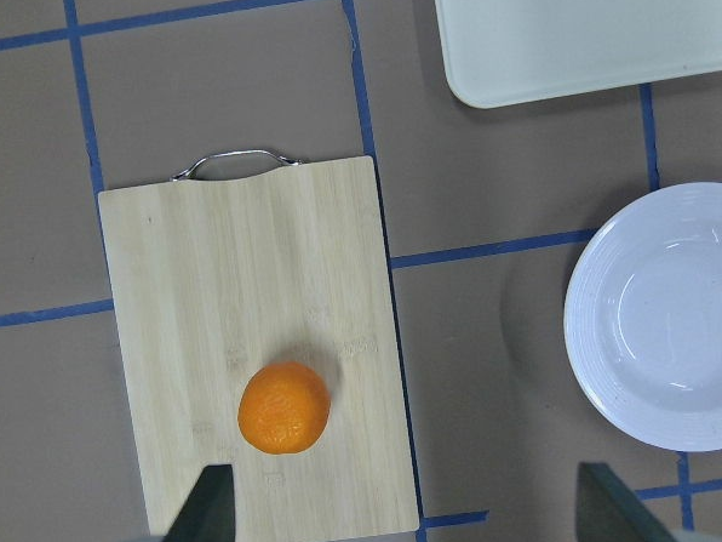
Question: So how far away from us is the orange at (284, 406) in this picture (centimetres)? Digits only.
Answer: 42.0

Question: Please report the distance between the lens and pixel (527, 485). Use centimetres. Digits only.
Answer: 50.6

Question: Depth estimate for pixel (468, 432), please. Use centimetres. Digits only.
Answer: 50.3

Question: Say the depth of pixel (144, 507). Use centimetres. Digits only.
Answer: 50.9

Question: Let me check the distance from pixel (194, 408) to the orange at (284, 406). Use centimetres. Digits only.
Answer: 11.5

